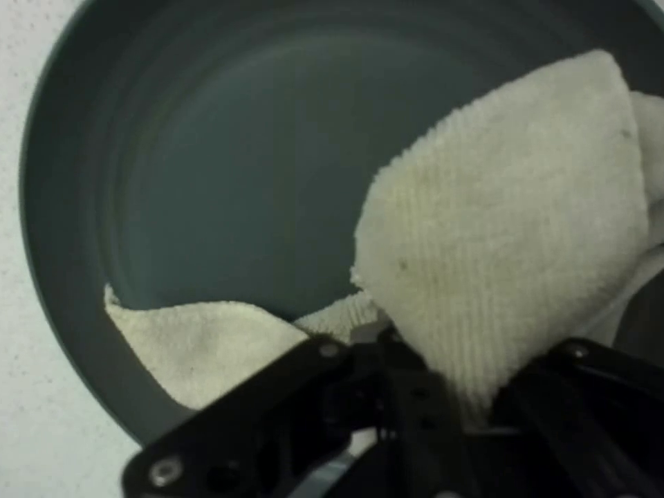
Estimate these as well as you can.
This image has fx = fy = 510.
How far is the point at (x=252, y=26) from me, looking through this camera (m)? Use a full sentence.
The point at (x=252, y=26) appears at a camera distance of 0.181 m.
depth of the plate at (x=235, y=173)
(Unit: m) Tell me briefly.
The plate at (x=235, y=173) sits 0.206 m from the camera.
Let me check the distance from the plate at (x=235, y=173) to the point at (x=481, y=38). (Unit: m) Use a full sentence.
The actual distance between the plate at (x=235, y=173) and the point at (x=481, y=38) is close to 0.103 m.
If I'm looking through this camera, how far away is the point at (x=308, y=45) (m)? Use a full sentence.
From where the picture was taken, the point at (x=308, y=45) is about 0.182 m away.
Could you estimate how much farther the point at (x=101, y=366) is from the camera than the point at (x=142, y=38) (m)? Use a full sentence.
The difference in camera distance, the point at (x=101, y=366) minus the point at (x=142, y=38), is 0.050 m.
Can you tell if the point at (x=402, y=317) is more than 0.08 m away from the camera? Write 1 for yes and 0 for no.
1
